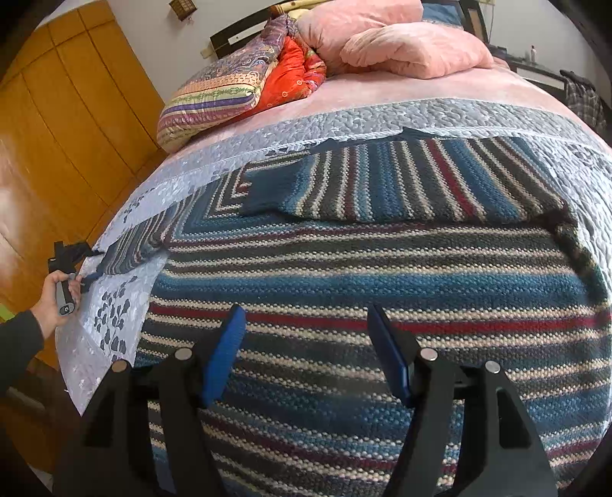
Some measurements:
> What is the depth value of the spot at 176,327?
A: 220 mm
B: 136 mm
A: 220 mm
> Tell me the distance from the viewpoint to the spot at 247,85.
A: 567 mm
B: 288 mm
A: 567 mm
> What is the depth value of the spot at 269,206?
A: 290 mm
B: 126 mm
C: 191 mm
A: 290 mm
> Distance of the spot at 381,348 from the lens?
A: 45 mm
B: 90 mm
B: 90 mm
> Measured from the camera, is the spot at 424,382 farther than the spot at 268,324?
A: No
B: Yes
A: No
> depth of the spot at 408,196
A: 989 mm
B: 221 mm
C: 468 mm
B: 221 mm
